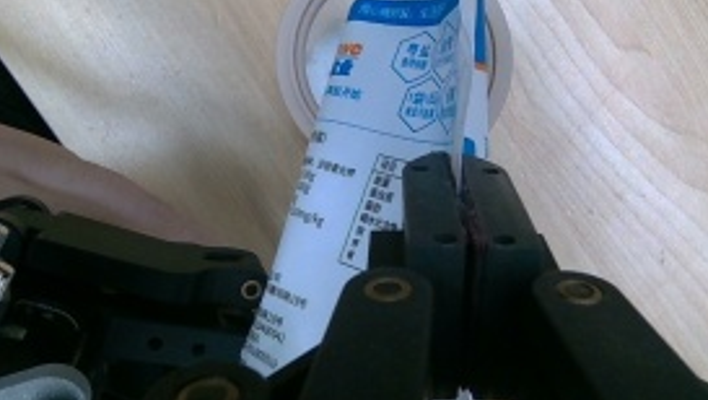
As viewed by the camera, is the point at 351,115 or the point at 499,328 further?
the point at 351,115

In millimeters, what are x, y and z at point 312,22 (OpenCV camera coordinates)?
(-13, -58, 185)

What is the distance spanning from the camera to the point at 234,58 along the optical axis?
27.7cm

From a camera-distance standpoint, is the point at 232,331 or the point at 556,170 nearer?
the point at 232,331

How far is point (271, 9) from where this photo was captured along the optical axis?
0.275 metres

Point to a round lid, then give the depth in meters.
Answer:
(302, 32), 0.184 meters

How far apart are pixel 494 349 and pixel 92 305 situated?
83 mm

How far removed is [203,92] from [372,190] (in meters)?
0.171

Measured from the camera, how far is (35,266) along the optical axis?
0.125 metres

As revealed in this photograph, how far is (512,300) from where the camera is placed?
81mm

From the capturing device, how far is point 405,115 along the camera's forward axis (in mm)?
140

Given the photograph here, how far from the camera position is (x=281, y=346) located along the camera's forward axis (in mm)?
124

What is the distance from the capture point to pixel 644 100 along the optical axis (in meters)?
0.276

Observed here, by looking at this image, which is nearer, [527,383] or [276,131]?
[527,383]

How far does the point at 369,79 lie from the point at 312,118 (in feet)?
0.140

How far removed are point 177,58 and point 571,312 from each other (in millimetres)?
251

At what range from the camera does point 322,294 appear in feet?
0.410

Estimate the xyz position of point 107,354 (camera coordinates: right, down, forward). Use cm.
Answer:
(-5.0, 3.1, 12.1)
